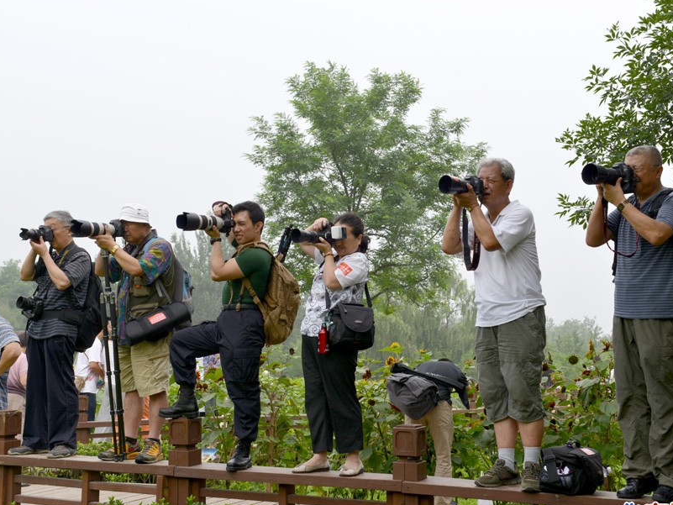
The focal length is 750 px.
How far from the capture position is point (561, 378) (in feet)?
18.4

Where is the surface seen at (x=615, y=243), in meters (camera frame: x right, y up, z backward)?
(1.51, 0.05, -4.06)

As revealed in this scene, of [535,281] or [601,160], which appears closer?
[535,281]

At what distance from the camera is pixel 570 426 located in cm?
520

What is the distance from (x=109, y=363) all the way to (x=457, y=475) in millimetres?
2763

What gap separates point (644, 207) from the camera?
3.91 metres

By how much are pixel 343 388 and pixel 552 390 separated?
6.07 ft

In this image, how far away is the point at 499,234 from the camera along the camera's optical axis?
4.06m

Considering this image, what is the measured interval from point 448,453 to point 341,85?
23.0 m

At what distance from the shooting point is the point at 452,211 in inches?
170

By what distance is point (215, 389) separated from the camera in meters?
6.67

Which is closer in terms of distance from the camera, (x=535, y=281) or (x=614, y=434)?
(x=535, y=281)

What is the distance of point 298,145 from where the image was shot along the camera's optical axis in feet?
85.5

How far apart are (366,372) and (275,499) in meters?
1.56

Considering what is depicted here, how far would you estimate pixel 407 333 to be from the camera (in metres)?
34.4

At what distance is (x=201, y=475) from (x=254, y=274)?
54.0 inches

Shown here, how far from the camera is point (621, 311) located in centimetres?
388

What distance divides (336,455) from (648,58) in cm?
477

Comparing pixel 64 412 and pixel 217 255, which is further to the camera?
pixel 64 412

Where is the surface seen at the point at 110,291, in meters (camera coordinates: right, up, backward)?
(-1.66, -0.29, -5.54)

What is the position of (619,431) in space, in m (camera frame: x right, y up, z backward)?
(1.96, -1.24, -5.16)

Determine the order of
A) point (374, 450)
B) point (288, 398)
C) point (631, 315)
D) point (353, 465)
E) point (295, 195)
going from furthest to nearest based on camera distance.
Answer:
point (295, 195) > point (288, 398) > point (374, 450) > point (353, 465) > point (631, 315)

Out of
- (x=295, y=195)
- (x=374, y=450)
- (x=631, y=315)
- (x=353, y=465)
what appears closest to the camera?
(x=631, y=315)
